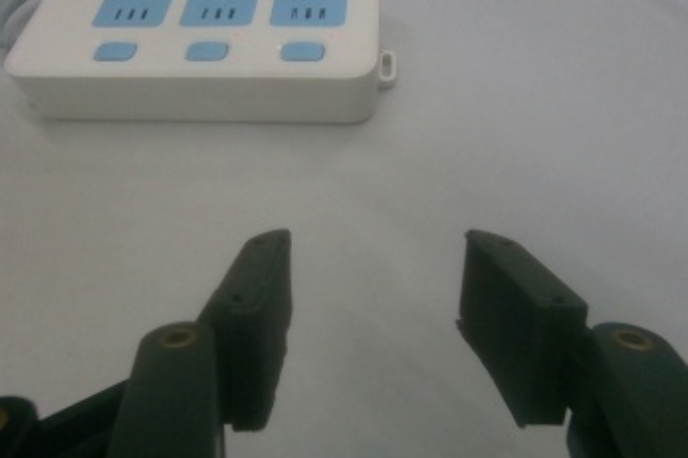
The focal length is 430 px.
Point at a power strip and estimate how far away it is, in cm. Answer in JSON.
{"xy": [117, 58], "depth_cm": 18.7}
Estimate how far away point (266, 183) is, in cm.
18.9
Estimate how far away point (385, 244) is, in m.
0.173
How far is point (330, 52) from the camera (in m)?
0.184
